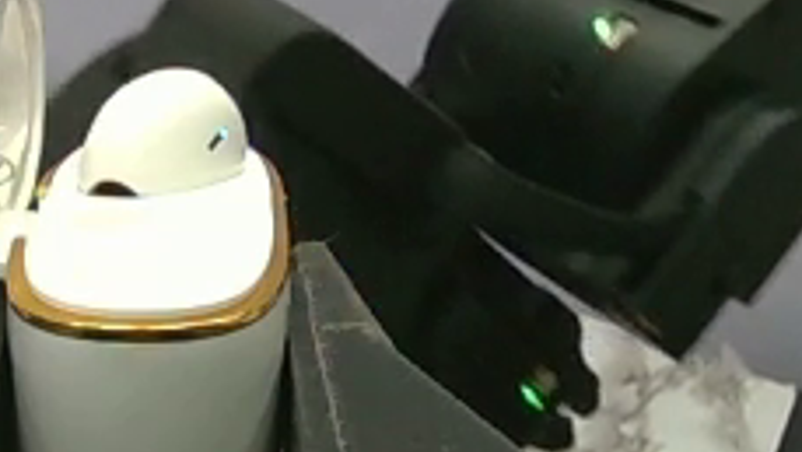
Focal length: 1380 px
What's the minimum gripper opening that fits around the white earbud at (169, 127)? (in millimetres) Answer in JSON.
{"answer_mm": 15}
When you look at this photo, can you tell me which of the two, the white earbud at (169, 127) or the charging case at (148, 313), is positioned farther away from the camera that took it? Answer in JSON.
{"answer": "white earbud"}
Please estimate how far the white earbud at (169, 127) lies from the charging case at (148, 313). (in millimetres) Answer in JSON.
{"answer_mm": 27}
